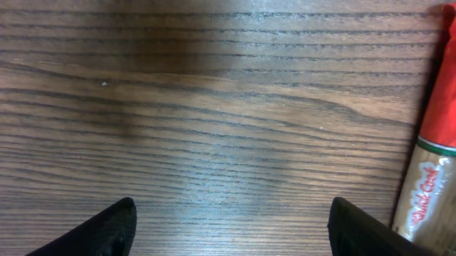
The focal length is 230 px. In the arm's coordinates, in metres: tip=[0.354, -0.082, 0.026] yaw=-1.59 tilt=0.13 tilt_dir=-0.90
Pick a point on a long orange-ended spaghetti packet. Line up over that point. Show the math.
Long orange-ended spaghetti packet: pixel (425, 217)
Where the gripper would land: (220, 167)
Offset right in the picture ≈ 0.124 m
Offset up in the picture ≈ -0.034 m
Picture right, in the arm's axes = (cos(yaw), sin(yaw)) = (cos(-1.59), sin(-1.59)) = (-0.019, -1.000)
Picture up, in the arm's axes = (-sin(yaw), cos(yaw)) = (1.000, -0.019)
Move = offset right × picture right + offset up × picture up = 0.124 × (-0.019, -1.000) + (-0.034) × (1.000, -0.019) = (-0.036, -0.123) m
Goal = tip + move = (0.354, -0.082) + (-0.036, -0.123) = (0.318, -0.205) m
Length of the move = √((-0.036)² + (-0.123)²) = 0.128 m
Lined up before moving (within 0.02 m)? 0.128 ≥ 0.02, so no
